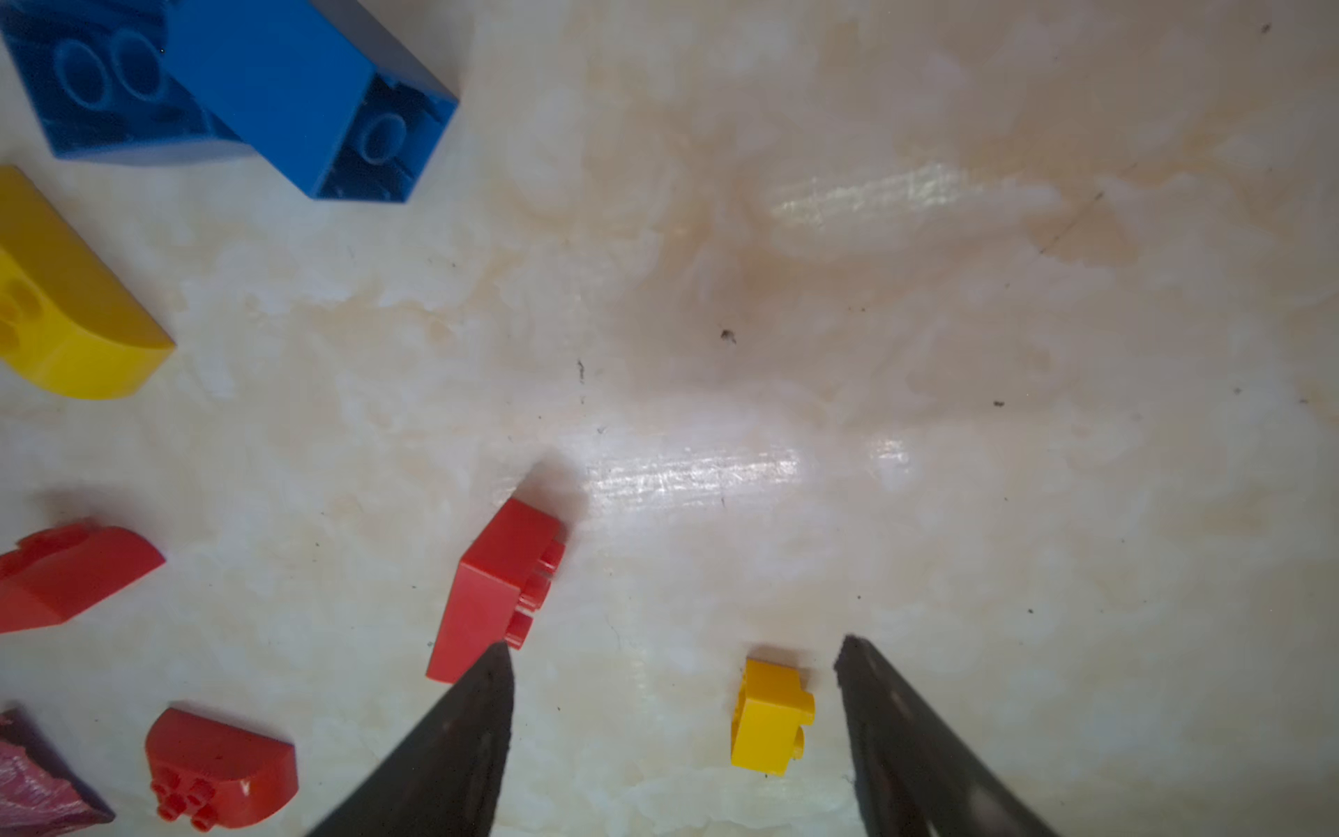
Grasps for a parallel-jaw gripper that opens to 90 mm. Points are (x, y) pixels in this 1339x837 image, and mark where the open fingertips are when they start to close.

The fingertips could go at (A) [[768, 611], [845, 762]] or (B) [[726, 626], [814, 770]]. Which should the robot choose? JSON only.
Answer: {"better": "B", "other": "slips"}

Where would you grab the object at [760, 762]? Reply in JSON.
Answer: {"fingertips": [[707, 695], [836, 717]]}

